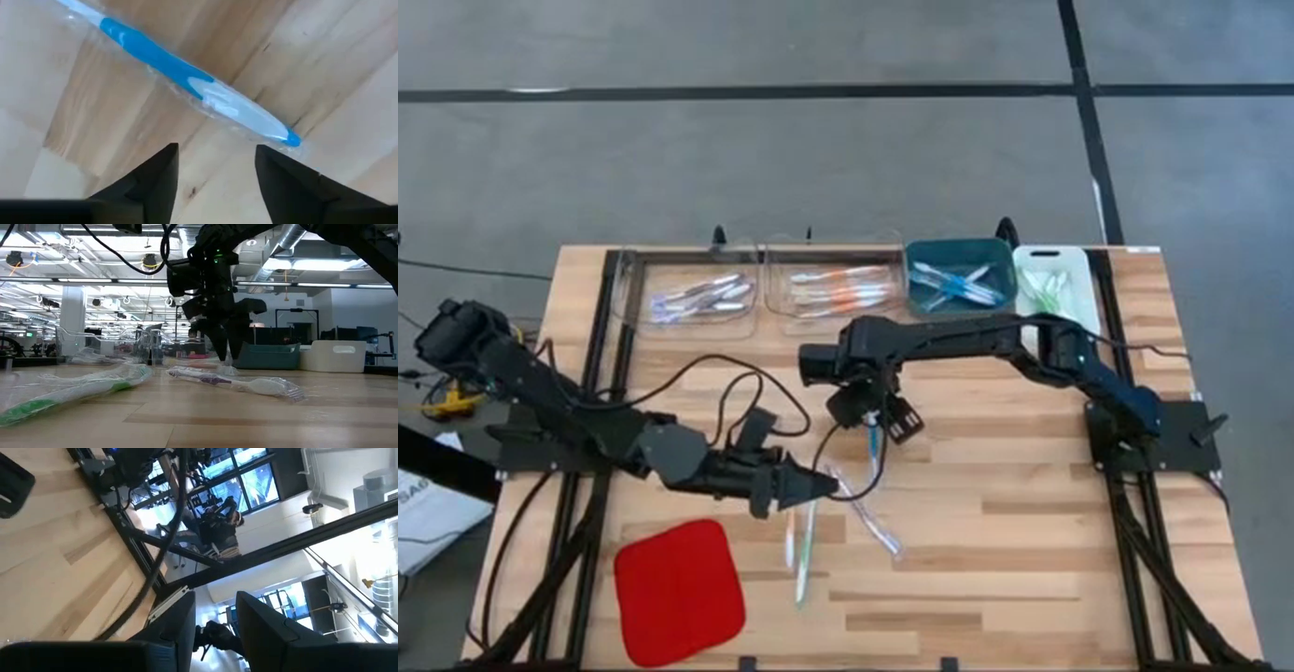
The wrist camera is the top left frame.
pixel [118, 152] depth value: 149 millimetres.
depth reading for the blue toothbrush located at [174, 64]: 117 millimetres.
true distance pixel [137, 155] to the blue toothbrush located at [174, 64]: 67 millimetres.
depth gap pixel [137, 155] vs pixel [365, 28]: 41 millimetres.
